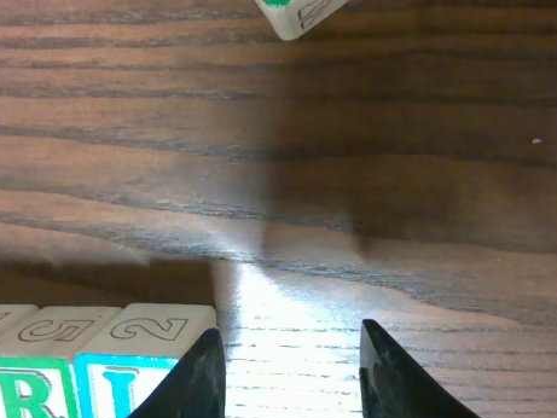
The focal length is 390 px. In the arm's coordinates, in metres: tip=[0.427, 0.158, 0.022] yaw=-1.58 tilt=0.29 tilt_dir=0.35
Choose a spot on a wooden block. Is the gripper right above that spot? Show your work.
Wooden block: pixel (128, 358)
Going straight down, the gripper lands at: (291, 311)
Error right in the picture ≈ -0.039 m
Error up in the picture ≈ -0.002 m
Picture right, in the arm's axes = (cos(yaw), sin(yaw)) = (cos(-1.58), sin(-1.58)) = (-0.009, -1.000)
Picture up, in the arm's axes = (-sin(yaw), cos(yaw)) = (1.000, -0.009)
Move = error right × picture right + error up × picture up = -0.039 × (-0.009, -1.000) + (-0.002) × (1.000, -0.009) = (-0.002, 0.039) m
Target = tip + move = (0.427, 0.158) + (-0.002, 0.039) = (0.425, 0.197) m
Length of the move = √((-0.002)² + 0.039²) = 0.039 m
Lined up (within 0.02 m)? 0.039 ≥ 0.02, so no
